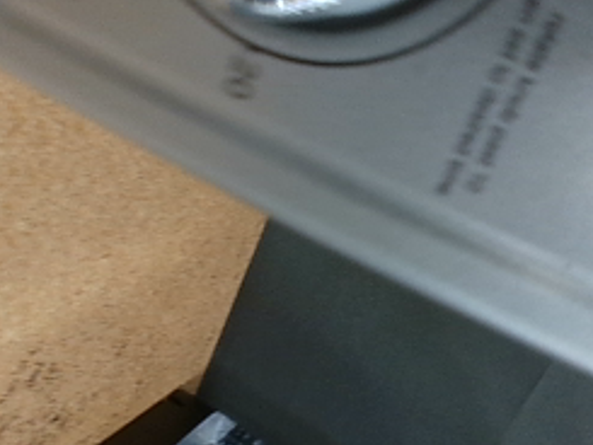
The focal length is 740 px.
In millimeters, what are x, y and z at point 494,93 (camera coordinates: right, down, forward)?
(19, -12, 70)

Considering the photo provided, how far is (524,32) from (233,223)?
1.220 ft

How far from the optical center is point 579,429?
0.424 meters

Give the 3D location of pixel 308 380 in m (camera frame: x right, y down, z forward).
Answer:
(0.008, 0.106, 0.494)

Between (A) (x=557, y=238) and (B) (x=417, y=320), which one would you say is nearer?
(A) (x=557, y=238)

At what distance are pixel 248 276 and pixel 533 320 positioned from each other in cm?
42.7

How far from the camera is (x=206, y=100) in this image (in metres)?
0.079

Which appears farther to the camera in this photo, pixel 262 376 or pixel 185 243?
pixel 262 376

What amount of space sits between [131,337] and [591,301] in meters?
0.337

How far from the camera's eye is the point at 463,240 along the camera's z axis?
75 mm

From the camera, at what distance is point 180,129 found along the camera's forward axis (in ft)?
0.266

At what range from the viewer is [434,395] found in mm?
458

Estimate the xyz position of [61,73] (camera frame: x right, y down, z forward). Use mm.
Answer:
(-26, -17, 84)

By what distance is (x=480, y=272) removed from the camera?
0.248 feet

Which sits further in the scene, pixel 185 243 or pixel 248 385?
pixel 248 385

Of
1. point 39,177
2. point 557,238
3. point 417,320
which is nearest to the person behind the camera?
point 557,238

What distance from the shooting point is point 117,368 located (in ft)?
1.277

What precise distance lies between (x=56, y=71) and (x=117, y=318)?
0.288 meters

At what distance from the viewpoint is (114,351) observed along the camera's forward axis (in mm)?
376

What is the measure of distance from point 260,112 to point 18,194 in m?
0.191

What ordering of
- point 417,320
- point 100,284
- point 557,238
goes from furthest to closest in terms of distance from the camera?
1. point 417,320
2. point 100,284
3. point 557,238

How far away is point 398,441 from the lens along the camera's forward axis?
0.475 meters
